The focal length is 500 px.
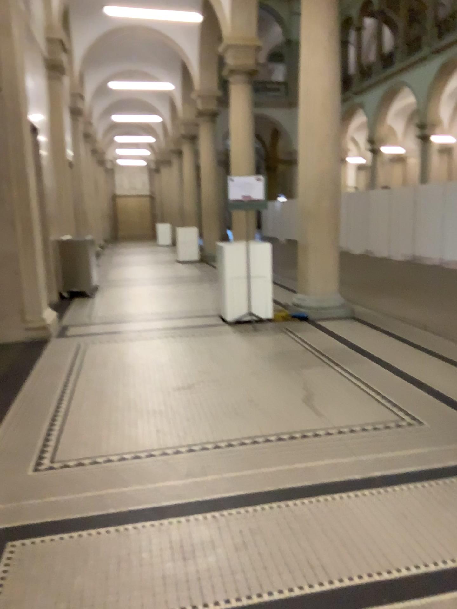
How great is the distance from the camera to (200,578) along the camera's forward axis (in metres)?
1.94

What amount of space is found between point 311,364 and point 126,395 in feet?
5.46

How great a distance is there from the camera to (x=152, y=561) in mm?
2037

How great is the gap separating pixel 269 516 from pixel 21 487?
1.31 m

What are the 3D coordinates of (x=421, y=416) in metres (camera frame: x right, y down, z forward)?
(1.28, 0.76, 3.33)

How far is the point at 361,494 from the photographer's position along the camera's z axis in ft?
8.05

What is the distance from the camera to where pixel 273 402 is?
364cm

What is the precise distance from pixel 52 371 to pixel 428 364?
334 cm

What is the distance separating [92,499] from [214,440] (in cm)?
85

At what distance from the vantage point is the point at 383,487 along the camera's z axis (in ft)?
8.23

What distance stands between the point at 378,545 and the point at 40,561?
1.40m

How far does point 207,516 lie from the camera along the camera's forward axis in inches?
91.6

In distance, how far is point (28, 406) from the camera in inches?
147

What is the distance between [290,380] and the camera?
4.08 meters

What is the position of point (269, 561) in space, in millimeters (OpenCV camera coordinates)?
(159, 1041, 2010)

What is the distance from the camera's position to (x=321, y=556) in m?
2.02

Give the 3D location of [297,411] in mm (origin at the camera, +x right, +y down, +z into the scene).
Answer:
(473, 756, 3471)
